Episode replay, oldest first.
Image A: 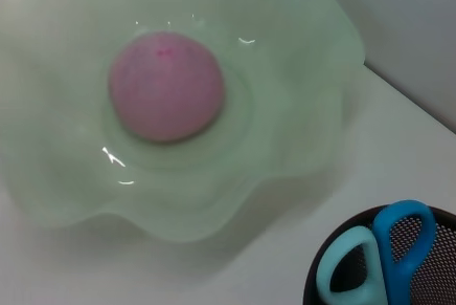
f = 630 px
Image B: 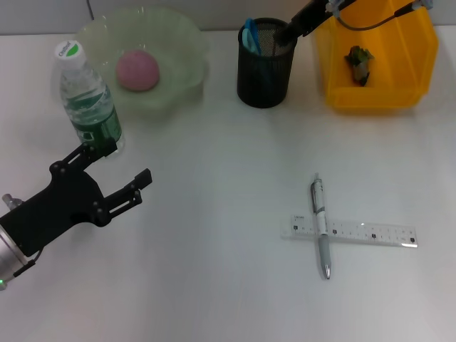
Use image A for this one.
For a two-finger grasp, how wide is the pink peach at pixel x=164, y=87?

Approx. 6 cm.

